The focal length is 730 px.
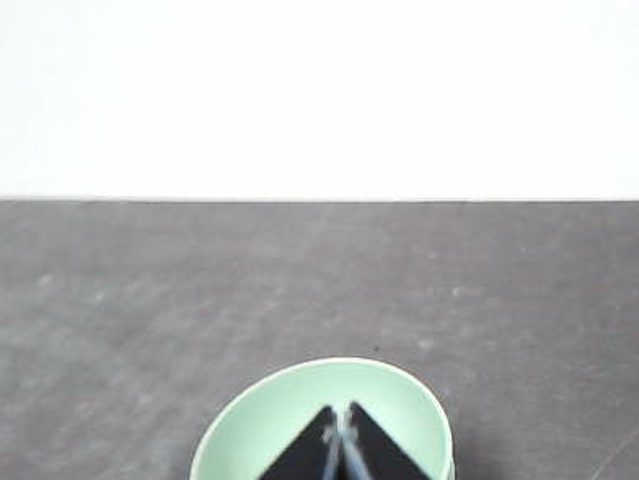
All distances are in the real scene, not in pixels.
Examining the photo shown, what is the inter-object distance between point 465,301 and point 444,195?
0.208 metres

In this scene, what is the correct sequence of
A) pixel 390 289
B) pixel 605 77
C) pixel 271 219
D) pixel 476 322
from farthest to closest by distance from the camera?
1. pixel 271 219
2. pixel 605 77
3. pixel 390 289
4. pixel 476 322

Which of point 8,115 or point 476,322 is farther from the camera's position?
point 8,115

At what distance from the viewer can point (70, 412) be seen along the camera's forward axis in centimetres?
56.2

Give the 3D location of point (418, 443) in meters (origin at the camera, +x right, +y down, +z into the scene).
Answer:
(0.054, 0.112, 0.397)

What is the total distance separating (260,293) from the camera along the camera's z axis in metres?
0.687

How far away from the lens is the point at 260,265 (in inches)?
28.80

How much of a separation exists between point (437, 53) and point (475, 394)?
36.7 cm

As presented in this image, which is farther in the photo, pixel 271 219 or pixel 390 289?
pixel 271 219

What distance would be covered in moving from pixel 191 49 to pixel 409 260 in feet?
1.091

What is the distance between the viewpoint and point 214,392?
0.563 meters

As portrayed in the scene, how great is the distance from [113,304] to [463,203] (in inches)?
14.99

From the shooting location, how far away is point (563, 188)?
77.3 centimetres

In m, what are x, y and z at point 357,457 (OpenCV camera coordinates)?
(0.006, 0.032, 0.105)

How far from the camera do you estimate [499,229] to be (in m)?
0.737

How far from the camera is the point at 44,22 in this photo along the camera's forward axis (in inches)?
32.93

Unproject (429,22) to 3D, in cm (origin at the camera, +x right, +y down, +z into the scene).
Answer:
(10.7, -21.2, 72.8)

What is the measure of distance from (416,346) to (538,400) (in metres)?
0.110

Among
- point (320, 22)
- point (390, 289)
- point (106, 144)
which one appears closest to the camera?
point (390, 289)

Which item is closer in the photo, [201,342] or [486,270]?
[201,342]

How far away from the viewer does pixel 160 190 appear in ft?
2.960

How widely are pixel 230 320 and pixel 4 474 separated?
0.218 metres

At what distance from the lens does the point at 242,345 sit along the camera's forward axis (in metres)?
0.615
